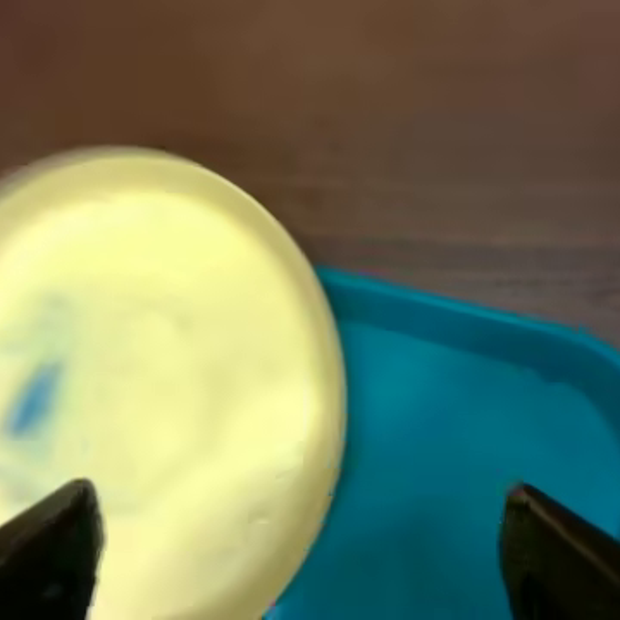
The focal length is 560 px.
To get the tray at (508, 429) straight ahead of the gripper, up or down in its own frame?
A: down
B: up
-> A
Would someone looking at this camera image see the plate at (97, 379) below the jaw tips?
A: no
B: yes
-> A
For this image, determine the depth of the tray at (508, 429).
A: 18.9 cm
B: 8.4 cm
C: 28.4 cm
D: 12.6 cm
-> A
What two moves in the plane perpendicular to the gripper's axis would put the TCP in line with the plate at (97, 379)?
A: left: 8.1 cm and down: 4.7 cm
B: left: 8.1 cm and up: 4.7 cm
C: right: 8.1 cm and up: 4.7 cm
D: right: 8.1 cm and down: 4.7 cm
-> A
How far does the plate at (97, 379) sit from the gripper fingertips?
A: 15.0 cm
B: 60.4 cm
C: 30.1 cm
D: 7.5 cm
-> A
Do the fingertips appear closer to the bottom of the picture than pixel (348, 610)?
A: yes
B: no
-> B
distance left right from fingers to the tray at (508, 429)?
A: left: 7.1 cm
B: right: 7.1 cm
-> B
